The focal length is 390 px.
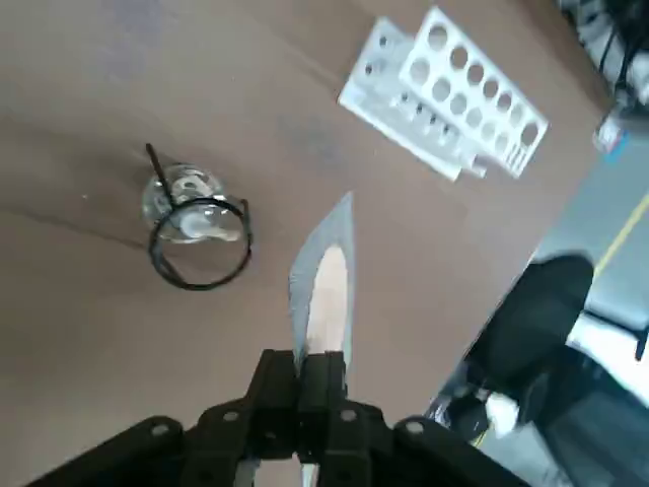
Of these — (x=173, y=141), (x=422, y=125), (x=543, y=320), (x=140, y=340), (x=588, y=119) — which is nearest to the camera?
(x=173, y=141)

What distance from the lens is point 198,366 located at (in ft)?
1.67

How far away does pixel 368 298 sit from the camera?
0.59 meters

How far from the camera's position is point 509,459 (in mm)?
2948

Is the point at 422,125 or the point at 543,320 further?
the point at 543,320

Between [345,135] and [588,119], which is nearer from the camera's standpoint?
[345,135]

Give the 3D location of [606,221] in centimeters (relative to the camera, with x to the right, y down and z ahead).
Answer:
(163.8, -15.3, 227.9)

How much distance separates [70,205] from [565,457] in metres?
1.68

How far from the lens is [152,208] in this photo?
1.199 feet

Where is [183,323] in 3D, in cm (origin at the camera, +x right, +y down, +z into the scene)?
(-17.5, 9.1, 47.4)

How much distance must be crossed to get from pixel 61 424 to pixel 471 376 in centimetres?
124.9

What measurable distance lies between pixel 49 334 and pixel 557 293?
1.53 m

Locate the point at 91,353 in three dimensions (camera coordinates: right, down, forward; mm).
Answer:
(-267, 120, 440)

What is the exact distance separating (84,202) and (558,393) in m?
1.68

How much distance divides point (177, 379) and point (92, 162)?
0.941ft

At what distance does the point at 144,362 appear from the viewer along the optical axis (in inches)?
18.62

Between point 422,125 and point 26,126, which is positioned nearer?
point 26,126

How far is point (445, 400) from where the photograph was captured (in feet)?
6.97

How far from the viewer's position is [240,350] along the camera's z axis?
20.76 inches

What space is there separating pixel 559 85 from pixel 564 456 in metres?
1.36

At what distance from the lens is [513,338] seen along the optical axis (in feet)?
4.68

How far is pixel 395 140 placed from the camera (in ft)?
1.62

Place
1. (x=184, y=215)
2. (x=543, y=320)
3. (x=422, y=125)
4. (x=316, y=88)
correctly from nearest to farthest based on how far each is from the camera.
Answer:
(x=184, y=215), (x=316, y=88), (x=422, y=125), (x=543, y=320)
